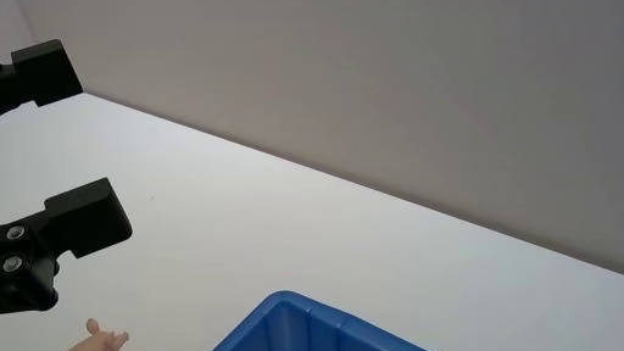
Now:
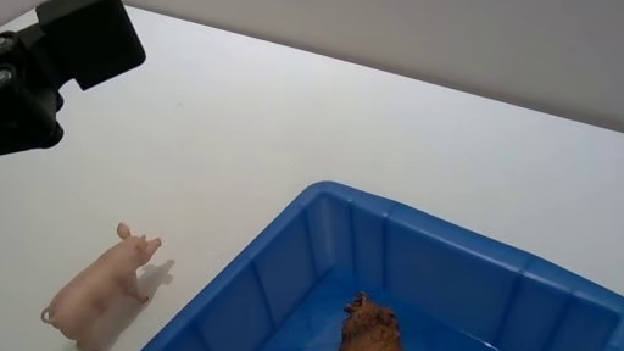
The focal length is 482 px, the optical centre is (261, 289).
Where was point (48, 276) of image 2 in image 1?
out of view
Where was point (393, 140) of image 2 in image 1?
[348, 244]
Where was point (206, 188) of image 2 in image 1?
[174, 281]
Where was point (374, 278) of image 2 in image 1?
out of view
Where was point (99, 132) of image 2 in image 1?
hidden
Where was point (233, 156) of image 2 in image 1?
[200, 252]
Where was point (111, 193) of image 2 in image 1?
[81, 281]
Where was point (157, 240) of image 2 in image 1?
[125, 335]
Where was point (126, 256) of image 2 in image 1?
out of view
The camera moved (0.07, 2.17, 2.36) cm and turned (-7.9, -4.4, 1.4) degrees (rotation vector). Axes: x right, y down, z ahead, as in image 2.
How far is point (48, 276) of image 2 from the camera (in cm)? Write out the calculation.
In image 1: out of view, so can't triangulate
Estimated depth ≈ 40.0 cm
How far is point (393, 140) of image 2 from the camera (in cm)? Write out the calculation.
In image 1: (348, 244)
Lens distortion: small
Without the rotation = (348, 244) rotated by (7.9, 4.4, -1.4) degrees = (387, 172)
Parallax in y = 172 - 140 = 32 px
Pixels from centre = 172 - 289 = -117 px
Depth = (focal length × move down - pixels from centre × move ahead) / parallax = (482 × 2.17 - (-117) × 2.36) / 32 = (1045.94 - (-276.12)) / 32 = 1322.06 / 32 = 41.3 cm
